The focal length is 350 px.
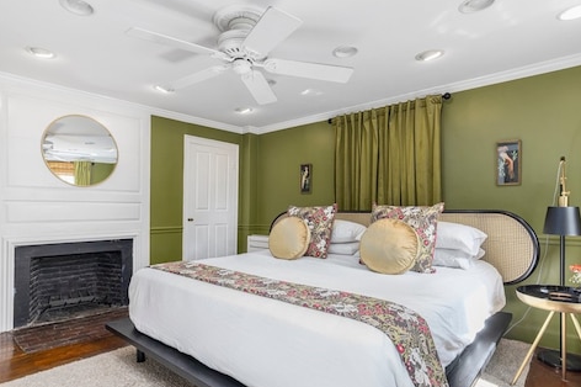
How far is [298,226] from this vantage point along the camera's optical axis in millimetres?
3324

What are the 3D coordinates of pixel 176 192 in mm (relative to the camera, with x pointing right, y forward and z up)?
(-1523, 4530, -2)

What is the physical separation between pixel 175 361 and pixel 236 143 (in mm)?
3797

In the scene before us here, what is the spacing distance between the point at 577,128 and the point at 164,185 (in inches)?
165

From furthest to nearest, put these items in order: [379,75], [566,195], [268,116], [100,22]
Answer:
1. [268,116]
2. [379,75]
3. [566,195]
4. [100,22]

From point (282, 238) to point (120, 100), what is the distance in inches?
98.0

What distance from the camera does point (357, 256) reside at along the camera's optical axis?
329cm

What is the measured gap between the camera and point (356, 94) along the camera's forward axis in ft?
12.7

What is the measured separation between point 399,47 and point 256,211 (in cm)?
327

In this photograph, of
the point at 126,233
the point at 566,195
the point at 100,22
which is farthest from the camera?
the point at 126,233

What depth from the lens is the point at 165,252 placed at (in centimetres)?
437

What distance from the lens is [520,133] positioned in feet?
10.8

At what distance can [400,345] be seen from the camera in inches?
55.5

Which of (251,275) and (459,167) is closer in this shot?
(251,275)

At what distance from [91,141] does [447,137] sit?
375cm

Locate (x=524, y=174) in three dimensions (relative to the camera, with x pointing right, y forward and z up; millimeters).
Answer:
(2050, 3237, 154)

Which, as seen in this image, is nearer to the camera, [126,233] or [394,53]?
[394,53]

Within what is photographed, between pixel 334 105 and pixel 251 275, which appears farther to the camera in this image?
pixel 334 105

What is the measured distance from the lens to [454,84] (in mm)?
3575

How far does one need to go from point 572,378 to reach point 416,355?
6.12 ft

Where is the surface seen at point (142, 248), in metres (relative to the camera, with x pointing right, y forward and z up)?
(-1.83, 4.11, -0.68)

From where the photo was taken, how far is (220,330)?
72.8 inches

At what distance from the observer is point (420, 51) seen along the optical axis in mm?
2842
